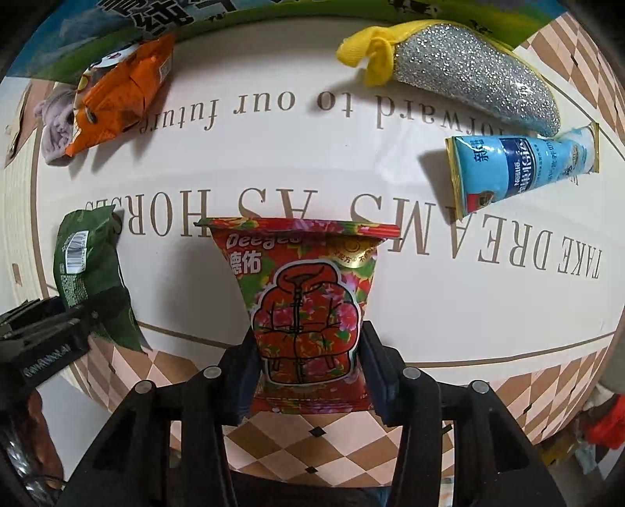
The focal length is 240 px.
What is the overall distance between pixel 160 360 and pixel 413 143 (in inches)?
9.43

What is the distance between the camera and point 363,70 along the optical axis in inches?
3.75

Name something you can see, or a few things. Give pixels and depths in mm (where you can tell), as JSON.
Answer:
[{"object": "green bag", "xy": [84, 273]}, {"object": "light blue packet", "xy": [519, 167]}, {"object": "orange snack bag", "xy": [116, 97]}, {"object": "red flowered pack", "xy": [308, 304], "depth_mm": 85}]

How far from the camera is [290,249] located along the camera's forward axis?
8.3 cm

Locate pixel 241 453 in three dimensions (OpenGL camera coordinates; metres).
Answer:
(-0.075, -0.204, -0.193)

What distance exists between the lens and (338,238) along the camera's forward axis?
8.3 cm

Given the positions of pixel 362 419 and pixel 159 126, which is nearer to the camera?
pixel 159 126

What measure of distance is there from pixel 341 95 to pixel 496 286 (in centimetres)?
14.4

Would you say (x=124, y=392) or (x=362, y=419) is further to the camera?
(x=124, y=392)

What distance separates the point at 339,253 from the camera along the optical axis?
83 mm

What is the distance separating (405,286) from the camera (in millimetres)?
125

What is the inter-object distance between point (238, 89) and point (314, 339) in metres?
0.135

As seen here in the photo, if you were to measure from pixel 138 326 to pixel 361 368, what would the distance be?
177mm

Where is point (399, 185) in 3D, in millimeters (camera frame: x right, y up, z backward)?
(44, 40, -111)

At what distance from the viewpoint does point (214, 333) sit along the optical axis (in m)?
0.148

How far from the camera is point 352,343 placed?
9.0 centimetres

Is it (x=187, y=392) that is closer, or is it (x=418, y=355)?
(x=187, y=392)

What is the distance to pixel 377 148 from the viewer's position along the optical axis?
107 millimetres
